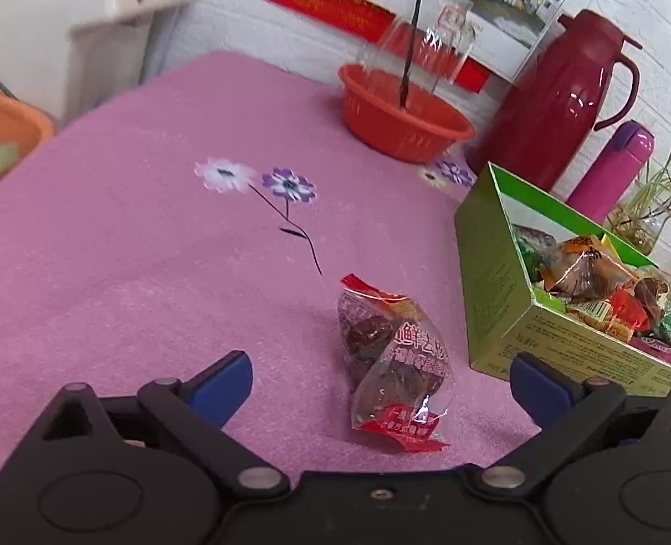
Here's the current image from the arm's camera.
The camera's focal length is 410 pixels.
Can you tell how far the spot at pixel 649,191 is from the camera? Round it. It's about 20 inches away.
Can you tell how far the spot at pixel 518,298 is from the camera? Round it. It's about 9 inches away.
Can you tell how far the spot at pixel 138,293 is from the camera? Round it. It's about 8 inches away.
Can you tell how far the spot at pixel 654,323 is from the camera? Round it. It's about 11 inches away.
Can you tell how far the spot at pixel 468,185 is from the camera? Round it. It's about 20 inches away.
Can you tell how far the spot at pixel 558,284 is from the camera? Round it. It's about 11 inches away.
